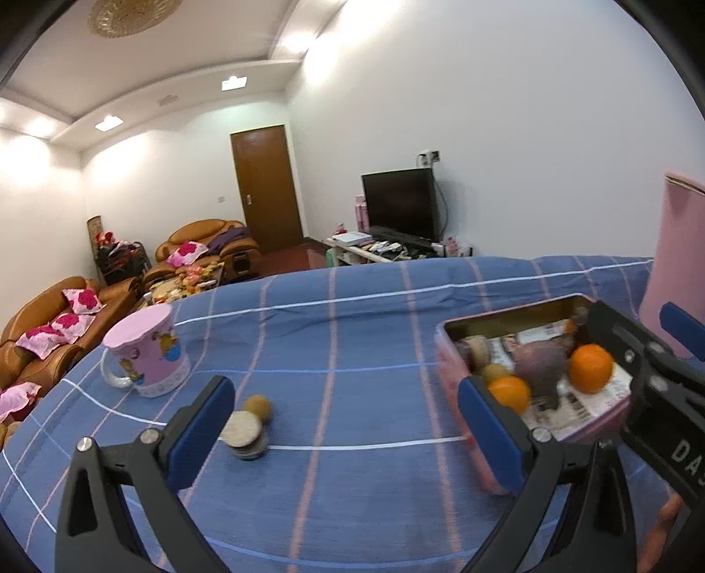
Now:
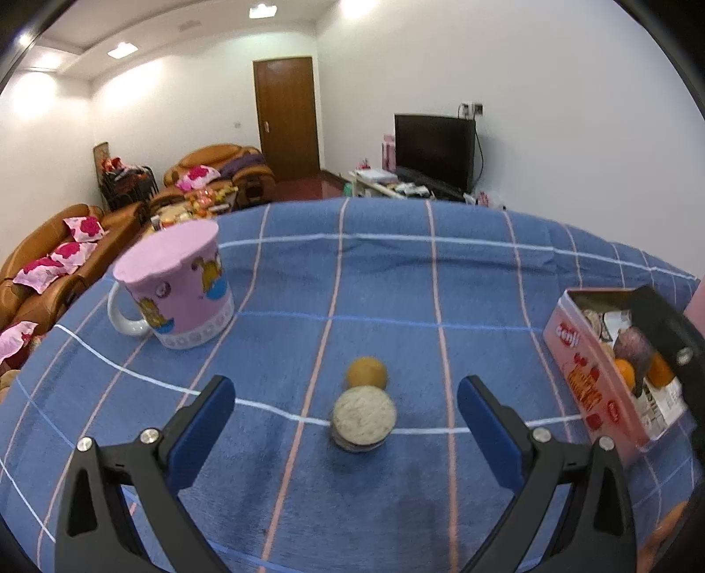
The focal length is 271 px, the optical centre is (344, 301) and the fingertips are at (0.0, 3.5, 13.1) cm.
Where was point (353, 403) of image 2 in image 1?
[233, 421]
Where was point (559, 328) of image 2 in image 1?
[439, 359]
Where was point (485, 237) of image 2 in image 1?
[380, 290]
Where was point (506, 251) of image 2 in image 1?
[399, 298]
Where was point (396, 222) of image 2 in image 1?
[304, 292]
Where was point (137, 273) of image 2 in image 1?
[117, 342]
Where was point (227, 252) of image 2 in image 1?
[186, 327]
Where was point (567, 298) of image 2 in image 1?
[440, 330]
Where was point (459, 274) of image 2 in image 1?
[356, 326]
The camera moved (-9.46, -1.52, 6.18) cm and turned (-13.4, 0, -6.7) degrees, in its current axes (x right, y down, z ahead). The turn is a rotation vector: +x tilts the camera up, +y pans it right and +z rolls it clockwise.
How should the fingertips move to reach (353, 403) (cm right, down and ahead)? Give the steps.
In image 1: (233, 421)
Lens distortion: too large to triangulate
Estimated depth ≈ 12.9 cm
Right of the camera ≈ 0.4 cm
Down from the camera ≈ 5.1 cm
Offset = (right, down, depth) - fingertips = (0.4, 5.1, 12.9) - (0.0, 3.5, 13.1) = (0.4, 1.6, -0.2) cm
Would the fingertips close on that exact spot? maybe
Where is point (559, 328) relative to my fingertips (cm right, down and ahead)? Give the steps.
In image 1: (439, 359)
Lens distortion: too large to triangulate
Estimated depth ≈ 16.7 cm
Right of the camera ≈ 17.5 cm
Down from the camera ≈ 2.2 cm
Offset = (right, down, depth) - fingertips = (17.5, 2.2, 16.7) - (0.0, 3.5, 13.1) = (17.5, -1.3, 3.6) cm
Would the fingertips close on that exact spot? no
